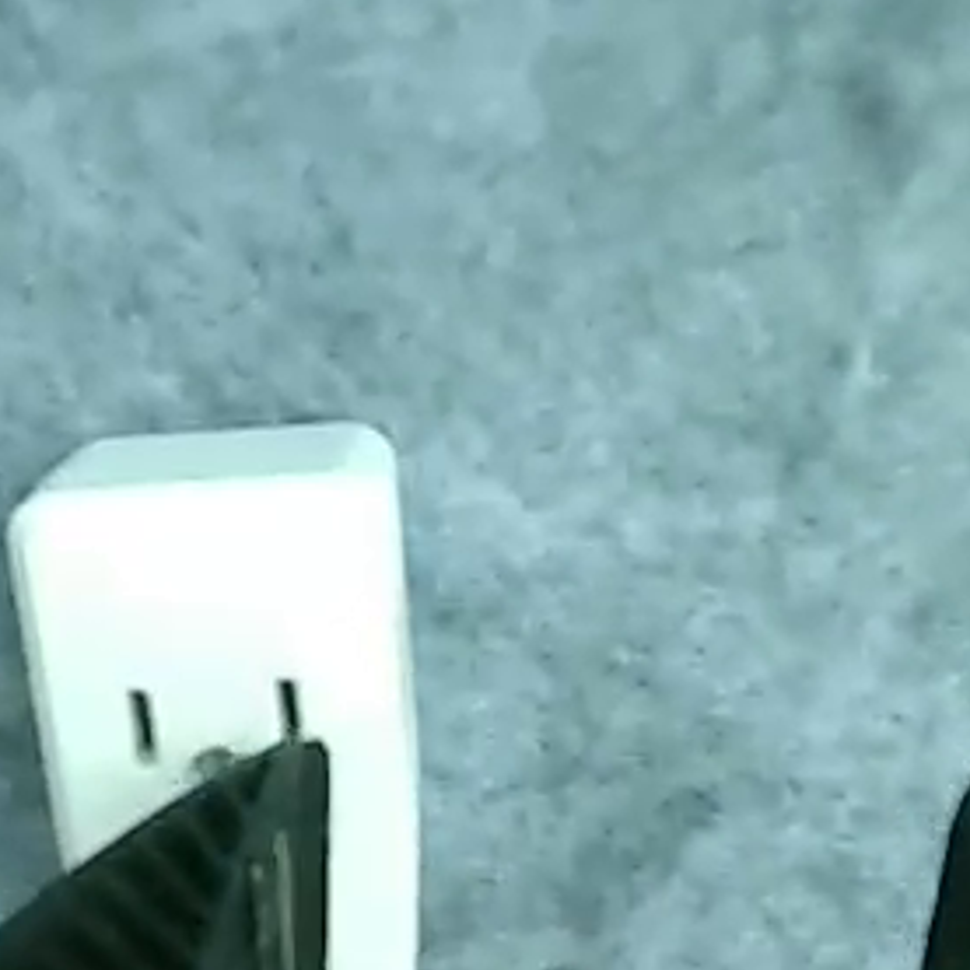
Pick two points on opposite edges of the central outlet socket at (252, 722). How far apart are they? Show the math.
Physical span ~ 3.1 cm
Opposite edges: (40, 739), (414, 710)
Apparent span = sqrt((414 - 40)**2 + (739 - 710)**2) = 375 px
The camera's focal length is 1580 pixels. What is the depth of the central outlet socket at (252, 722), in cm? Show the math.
Depth = focal length * physical span / apparent span = 1580 * 3.1 / 375 = 13.1 cm
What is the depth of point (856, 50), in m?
0.129
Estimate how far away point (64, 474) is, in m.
0.130
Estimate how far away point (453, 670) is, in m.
0.146
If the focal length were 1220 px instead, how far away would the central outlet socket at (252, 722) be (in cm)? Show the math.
Depth = focal length * physical span / apparent span = 1220 * 3.1 / 375 = 10.1 cm
